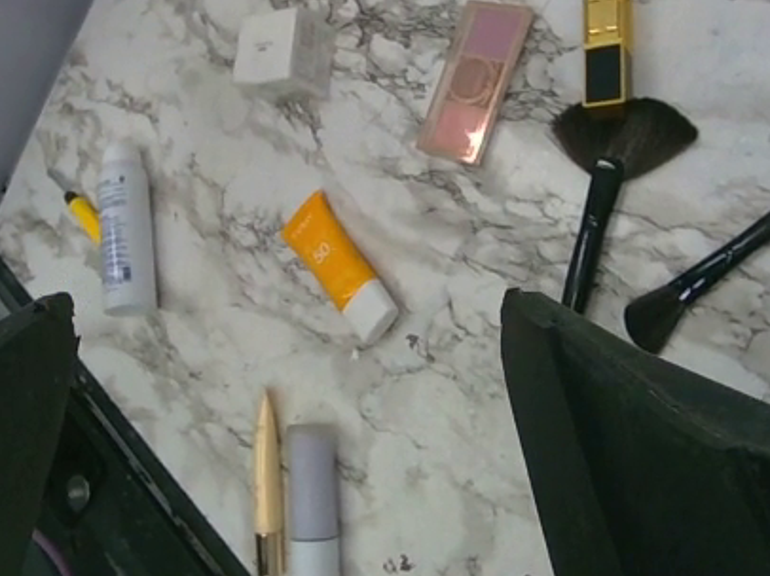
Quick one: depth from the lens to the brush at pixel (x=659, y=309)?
38.7 centimetres.
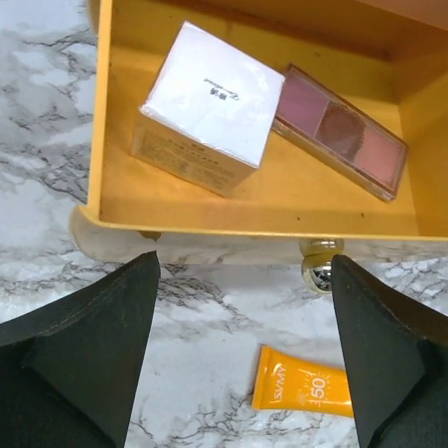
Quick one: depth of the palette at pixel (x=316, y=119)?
24.9 centimetres.
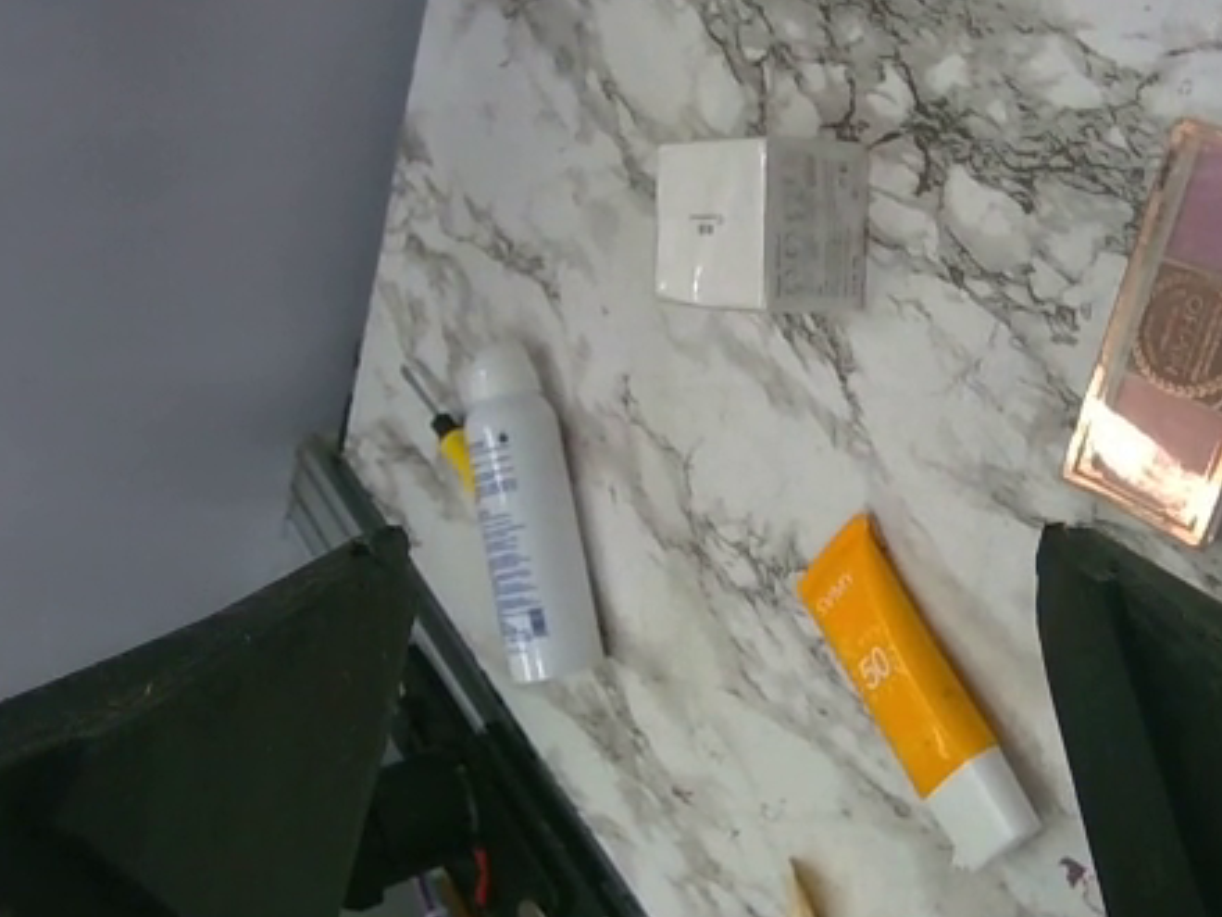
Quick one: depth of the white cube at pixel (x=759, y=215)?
34.4 centimetres.
